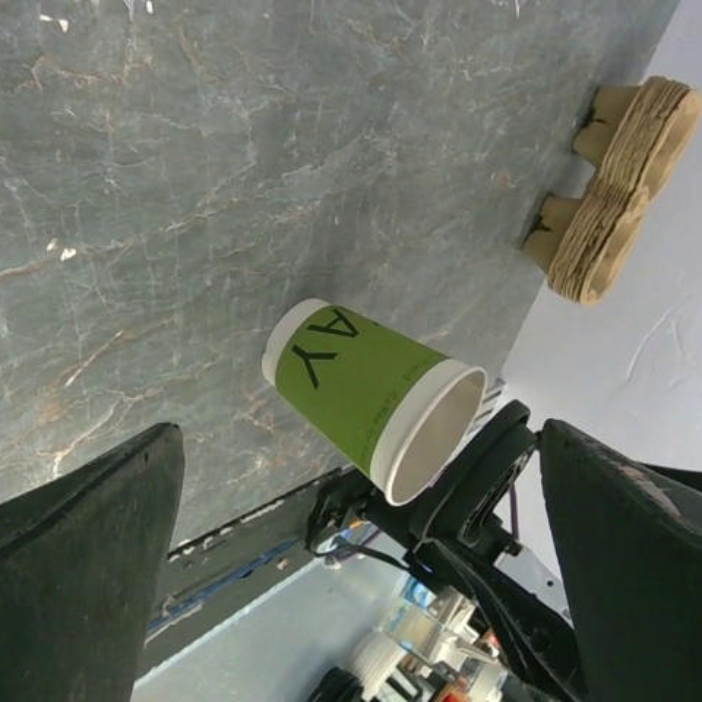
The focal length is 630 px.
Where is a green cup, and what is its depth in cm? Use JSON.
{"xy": [389, 395], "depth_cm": 32.1}
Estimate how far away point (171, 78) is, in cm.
23.4
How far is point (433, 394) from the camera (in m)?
0.31
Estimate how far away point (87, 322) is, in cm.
26.0
